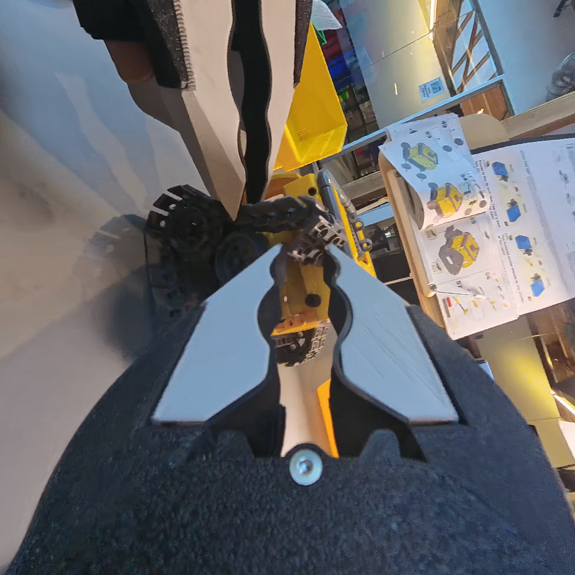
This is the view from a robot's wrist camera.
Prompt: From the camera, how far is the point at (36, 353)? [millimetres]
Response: 129

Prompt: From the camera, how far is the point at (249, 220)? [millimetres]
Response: 153

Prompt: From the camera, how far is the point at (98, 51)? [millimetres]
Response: 199

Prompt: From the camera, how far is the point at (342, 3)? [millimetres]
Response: 4014

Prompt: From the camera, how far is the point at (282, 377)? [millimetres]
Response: 296

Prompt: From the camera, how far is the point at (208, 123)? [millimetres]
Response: 113

